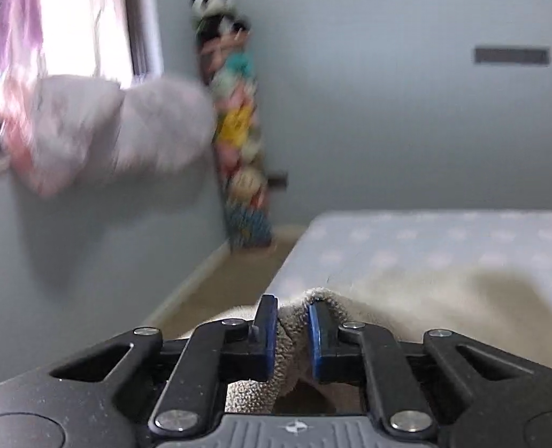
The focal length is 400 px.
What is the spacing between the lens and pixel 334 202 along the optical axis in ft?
6.69

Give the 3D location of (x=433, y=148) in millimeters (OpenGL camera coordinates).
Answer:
(745, 358, -1790)

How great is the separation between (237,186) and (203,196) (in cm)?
18.7

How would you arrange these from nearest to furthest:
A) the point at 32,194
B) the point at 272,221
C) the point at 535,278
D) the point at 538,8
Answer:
the point at 535,278, the point at 32,194, the point at 538,8, the point at 272,221

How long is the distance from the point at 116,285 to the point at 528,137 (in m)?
1.90

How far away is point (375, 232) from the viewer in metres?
1.18

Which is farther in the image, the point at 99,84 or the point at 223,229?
the point at 223,229

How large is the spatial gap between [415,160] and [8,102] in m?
1.69

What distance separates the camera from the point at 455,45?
1578 mm

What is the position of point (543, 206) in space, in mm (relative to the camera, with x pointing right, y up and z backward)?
(1345, 82, -1711)

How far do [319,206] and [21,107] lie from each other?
151.2cm

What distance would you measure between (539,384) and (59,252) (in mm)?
1273

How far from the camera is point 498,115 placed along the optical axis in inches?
64.37

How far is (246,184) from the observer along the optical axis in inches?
77.47

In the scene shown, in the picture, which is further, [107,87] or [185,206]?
[185,206]

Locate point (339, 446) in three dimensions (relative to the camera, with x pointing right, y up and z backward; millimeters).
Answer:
(10, -36, -58)

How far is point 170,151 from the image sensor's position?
1.53m

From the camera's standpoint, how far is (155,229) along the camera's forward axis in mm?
1563

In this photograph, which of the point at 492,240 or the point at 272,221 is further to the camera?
the point at 272,221

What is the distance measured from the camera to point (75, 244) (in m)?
1.18

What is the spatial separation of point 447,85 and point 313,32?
0.67 meters

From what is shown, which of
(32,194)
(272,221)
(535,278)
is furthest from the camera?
(272,221)

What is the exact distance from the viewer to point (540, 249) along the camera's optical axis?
3.051 ft
